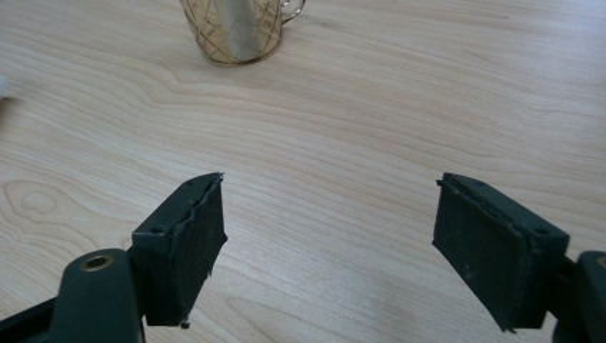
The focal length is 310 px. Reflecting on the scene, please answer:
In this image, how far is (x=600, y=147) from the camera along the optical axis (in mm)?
174

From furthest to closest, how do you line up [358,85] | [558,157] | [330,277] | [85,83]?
1. [85,83]
2. [358,85]
3. [558,157]
4. [330,277]

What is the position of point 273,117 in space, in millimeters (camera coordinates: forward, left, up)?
(206, 19, 35)

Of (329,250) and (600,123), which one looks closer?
(329,250)

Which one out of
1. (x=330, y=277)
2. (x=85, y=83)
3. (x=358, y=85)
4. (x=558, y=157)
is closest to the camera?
(x=330, y=277)

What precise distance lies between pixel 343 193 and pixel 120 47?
9.43 inches

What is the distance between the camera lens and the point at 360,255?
0.491ft

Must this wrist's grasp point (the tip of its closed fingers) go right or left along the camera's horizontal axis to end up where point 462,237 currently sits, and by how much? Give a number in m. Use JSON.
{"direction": "right", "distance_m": 0.035}

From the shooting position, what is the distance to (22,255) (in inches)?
6.41

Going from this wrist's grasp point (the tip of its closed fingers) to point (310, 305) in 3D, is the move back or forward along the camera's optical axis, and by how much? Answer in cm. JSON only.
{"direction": "forward", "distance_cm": 2.6}

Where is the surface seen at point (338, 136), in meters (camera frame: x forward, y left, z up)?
(0.193, -0.022, 0.022)

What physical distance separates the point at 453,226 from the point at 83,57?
313 mm

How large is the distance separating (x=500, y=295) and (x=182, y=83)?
23.3 centimetres

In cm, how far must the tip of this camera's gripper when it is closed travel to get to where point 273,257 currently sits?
5.8

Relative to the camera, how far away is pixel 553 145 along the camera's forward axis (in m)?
0.178

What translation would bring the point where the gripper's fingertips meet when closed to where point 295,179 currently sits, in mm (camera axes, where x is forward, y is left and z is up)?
(65, 13, 2)

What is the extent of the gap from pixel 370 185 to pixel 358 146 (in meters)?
0.028

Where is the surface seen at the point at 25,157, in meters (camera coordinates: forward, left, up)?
(0.203, 0.182, 0.009)

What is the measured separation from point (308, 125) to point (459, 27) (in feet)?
0.518

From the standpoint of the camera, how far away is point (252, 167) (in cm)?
18.5

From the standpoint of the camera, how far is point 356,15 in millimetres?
271

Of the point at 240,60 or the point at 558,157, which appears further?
the point at 240,60

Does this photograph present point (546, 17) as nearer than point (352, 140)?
No

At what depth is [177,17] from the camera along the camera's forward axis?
0.292m

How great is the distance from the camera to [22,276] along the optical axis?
0.156 m

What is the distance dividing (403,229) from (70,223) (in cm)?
18.0

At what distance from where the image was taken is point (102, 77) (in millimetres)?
247
